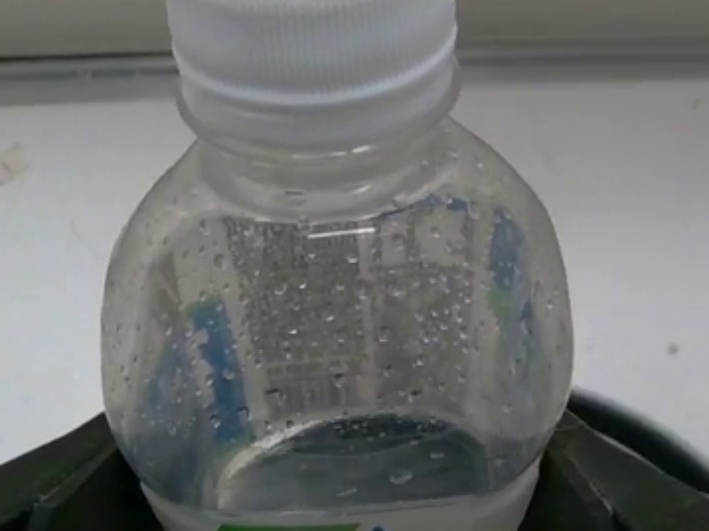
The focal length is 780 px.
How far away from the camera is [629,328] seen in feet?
1.66

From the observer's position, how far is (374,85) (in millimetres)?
84

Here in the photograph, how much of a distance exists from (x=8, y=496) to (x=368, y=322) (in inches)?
1.80

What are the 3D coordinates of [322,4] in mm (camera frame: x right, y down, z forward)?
(-3, -26, 79)

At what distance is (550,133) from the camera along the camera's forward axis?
22.48 inches

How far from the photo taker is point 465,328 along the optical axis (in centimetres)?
9.8

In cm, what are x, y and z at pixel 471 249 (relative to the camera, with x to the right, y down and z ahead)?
(1.5, -0.2, 9.8)

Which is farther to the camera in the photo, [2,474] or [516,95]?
[516,95]

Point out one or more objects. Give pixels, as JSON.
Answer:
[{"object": "clear bottle", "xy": [340, 324]}]

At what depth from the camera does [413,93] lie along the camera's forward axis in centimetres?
8.6

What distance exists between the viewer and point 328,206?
92 mm

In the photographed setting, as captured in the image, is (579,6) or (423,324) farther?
(579,6)

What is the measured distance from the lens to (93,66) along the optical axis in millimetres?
589

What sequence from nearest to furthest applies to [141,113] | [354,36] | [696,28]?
[354,36] < [141,113] < [696,28]

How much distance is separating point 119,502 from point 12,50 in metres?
0.57

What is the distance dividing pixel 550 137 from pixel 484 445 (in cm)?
50.1

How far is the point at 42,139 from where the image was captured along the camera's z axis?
0.56 metres

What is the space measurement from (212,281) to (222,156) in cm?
1.5
